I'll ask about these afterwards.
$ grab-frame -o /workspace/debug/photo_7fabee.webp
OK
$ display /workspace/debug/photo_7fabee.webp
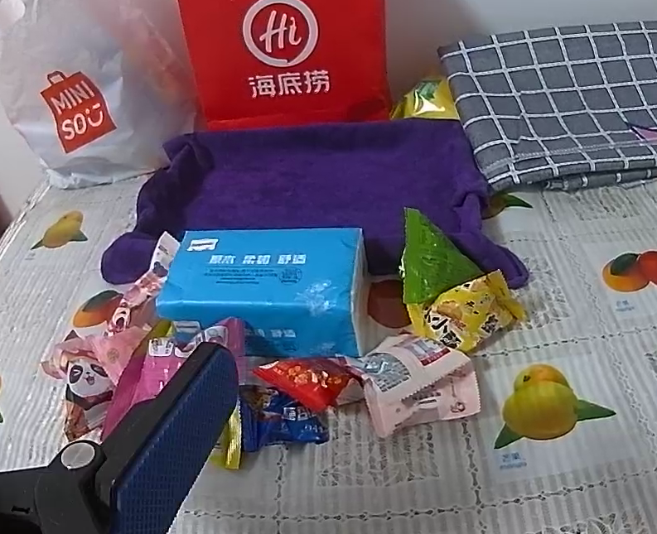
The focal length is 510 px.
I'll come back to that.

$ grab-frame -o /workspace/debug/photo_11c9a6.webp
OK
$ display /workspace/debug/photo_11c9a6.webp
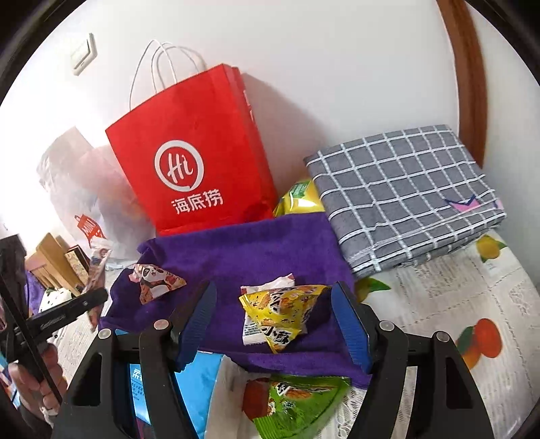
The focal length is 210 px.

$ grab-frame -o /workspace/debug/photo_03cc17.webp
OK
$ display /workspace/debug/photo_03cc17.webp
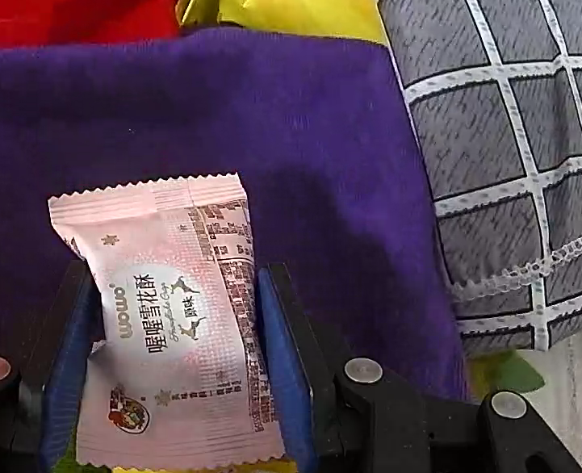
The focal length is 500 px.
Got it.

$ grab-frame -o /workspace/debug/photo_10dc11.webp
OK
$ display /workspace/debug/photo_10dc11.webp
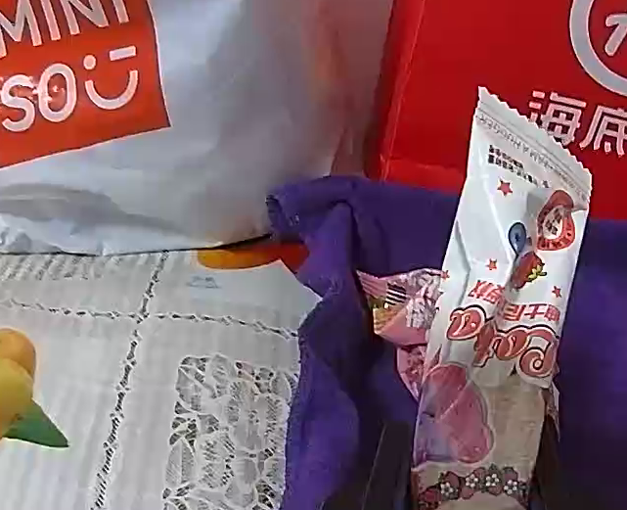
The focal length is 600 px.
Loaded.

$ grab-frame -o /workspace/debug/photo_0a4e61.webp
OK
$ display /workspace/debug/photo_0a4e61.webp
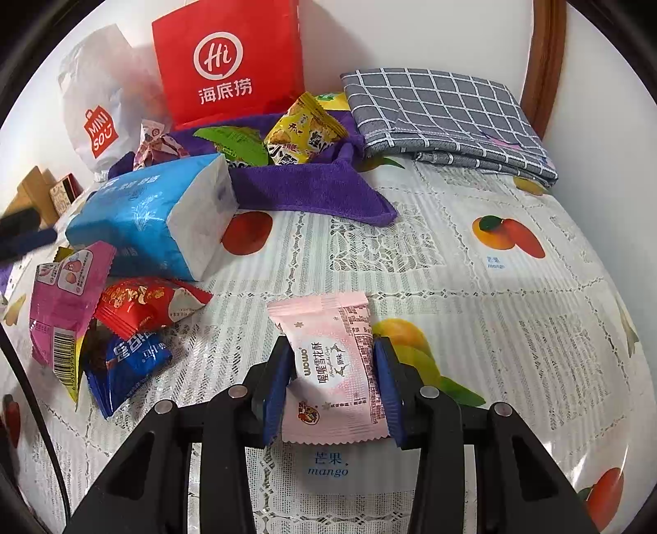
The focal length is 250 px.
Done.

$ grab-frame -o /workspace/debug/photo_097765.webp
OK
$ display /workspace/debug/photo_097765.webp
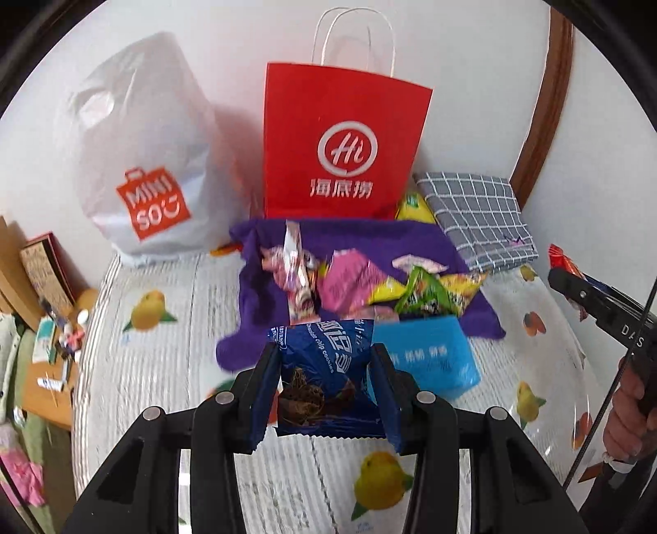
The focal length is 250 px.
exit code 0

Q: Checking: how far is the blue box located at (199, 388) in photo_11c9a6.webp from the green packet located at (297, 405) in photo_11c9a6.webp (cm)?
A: 7.3 cm
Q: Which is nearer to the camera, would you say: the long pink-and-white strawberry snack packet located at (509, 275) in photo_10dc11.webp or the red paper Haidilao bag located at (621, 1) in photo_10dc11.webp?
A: the long pink-and-white strawberry snack packet
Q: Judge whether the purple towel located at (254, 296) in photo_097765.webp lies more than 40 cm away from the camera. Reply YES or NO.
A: NO
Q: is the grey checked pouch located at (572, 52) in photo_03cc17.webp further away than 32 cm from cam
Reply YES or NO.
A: NO
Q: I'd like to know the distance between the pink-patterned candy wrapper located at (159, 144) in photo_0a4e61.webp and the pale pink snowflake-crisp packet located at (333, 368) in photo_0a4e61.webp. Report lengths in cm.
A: 34.5 cm
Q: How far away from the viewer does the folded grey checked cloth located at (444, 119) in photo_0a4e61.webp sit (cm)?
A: 28.9 cm
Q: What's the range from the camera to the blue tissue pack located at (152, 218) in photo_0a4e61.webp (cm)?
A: 11.7 cm
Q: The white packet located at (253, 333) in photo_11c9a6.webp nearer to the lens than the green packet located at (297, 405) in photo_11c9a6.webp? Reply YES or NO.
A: NO
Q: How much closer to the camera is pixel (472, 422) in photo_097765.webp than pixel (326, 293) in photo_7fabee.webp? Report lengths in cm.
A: 29.1 cm
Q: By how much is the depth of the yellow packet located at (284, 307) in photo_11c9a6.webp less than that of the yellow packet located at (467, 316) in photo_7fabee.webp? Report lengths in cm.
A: 20.5 cm
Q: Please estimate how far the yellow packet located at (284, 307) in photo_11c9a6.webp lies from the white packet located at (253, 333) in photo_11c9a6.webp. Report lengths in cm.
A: 8.0 cm
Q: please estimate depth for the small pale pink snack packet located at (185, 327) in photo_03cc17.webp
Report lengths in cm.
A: 10.8 cm
